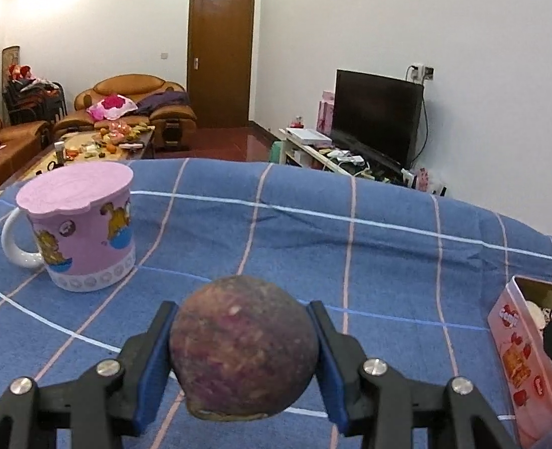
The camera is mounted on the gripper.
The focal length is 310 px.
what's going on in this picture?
a gripper is holding a round purplish thing over a table with a blue checked cloth and a lidded mug on it, with a sofa, a door and a tv in the room behind.

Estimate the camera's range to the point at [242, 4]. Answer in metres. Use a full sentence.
The photo places the point at [242, 4] at a depth of 3.40 meters.

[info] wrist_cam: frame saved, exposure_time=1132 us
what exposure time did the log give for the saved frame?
it was 1132 us.

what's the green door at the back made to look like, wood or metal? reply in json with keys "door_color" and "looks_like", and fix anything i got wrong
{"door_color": "brown, not green", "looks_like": "wood"}

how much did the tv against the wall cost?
i can't tell what the tv cost from a photo.

